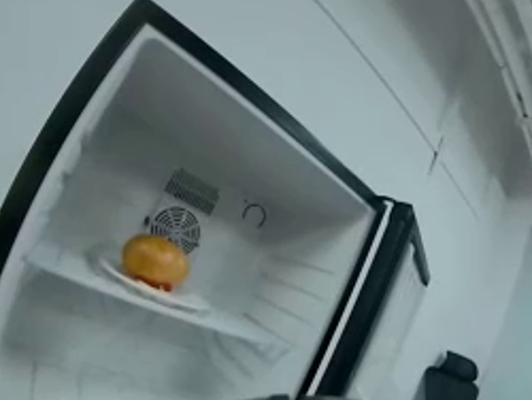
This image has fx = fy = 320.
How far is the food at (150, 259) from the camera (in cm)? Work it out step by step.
True span ≈ 8.7 cm
Opposite edges: (124, 249), (188, 274)
Span in the image = √((188 - 124)² + (274 - 249)²) = 69 px
Distance from the camera = focal length × true span / span in the image = 320 × 8.7 / 69 = 40.3 cm
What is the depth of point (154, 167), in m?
0.469
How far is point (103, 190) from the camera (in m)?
0.427
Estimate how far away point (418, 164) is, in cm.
174.1
